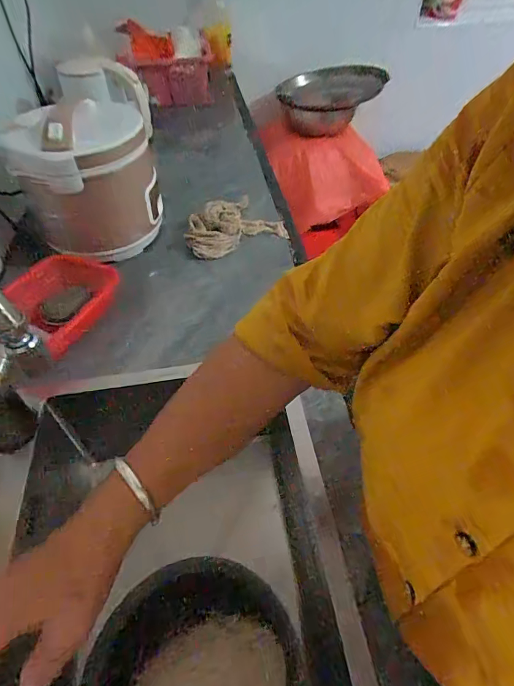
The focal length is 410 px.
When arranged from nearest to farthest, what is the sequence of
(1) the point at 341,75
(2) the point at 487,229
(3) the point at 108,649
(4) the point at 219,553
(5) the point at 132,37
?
(2) the point at 487,229 < (3) the point at 108,649 < (4) the point at 219,553 < (5) the point at 132,37 < (1) the point at 341,75

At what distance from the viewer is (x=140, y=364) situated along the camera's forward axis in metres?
0.613

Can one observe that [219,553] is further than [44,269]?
No

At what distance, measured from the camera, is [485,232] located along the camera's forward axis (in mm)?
211

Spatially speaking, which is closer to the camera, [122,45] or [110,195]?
[110,195]

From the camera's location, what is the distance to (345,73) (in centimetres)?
111.7

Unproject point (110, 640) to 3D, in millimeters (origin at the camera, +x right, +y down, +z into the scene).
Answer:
(-155, 315, 433)

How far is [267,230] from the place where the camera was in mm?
840

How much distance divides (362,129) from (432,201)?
1310 mm

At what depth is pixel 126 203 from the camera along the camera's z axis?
30.15 inches

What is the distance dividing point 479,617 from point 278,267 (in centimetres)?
72.1

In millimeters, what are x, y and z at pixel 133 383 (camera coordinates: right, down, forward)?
(-181, 60, 597)

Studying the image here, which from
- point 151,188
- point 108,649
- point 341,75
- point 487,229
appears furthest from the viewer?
point 341,75

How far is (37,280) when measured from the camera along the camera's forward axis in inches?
26.61

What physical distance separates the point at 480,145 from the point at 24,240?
0.773m

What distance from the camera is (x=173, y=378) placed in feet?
1.983

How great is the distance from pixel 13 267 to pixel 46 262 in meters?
0.174

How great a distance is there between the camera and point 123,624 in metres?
0.443

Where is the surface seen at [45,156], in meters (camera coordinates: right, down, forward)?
(-0.309, -0.272, 0.595)

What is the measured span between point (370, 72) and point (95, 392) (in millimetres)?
1145

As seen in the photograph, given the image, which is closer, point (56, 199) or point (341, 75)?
point (56, 199)

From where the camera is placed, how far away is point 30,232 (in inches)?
29.77

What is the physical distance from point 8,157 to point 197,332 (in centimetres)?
37.6
